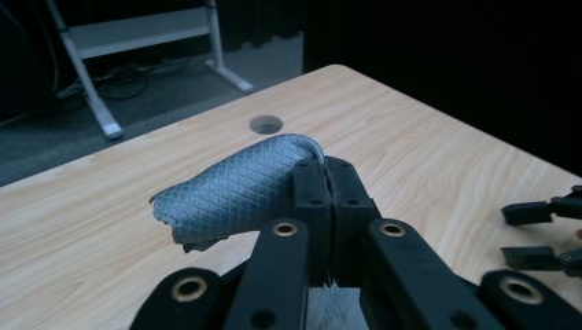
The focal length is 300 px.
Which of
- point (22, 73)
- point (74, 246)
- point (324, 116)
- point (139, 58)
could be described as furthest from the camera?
point (139, 58)

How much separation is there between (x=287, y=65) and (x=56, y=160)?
1.441m

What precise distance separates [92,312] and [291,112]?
1.143 ft

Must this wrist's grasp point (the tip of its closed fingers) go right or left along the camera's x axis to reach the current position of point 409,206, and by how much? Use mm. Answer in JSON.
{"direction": "right", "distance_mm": 126}

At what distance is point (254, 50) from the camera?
2.223 metres

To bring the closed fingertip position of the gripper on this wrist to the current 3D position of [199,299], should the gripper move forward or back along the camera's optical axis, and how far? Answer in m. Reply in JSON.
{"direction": "back", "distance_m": 0.059}

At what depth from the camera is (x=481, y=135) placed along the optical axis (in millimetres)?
449

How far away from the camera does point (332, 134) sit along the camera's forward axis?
43.4cm

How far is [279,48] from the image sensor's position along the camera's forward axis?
227.2 cm

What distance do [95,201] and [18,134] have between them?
1.557 metres

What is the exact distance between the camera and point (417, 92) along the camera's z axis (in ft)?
2.772

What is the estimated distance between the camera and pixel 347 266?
0.082 m

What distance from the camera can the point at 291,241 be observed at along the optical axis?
2.65 inches

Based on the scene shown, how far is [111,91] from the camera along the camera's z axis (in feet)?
5.640

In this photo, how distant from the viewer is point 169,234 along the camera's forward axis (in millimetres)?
300

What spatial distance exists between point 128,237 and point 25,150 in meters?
1.482

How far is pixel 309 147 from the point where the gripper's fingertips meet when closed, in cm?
2.5

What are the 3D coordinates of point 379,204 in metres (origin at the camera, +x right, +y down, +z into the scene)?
(0.101, 0.044, 0.341)

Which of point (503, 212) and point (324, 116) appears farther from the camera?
point (324, 116)

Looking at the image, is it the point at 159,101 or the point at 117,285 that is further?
the point at 159,101

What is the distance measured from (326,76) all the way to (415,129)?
20.5 centimetres

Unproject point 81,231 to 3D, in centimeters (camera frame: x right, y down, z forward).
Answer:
(-21.1, 6.7, 29.8)

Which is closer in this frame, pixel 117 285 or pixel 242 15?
pixel 117 285

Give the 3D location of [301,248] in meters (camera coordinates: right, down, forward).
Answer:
(0.002, 0.018, 0.065)

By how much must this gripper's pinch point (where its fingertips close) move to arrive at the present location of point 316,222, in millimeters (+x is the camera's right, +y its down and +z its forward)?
(-3, 8, -34)

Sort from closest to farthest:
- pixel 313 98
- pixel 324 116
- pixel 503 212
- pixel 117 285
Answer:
pixel 117 285 < pixel 503 212 < pixel 324 116 < pixel 313 98

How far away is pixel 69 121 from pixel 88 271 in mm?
1591
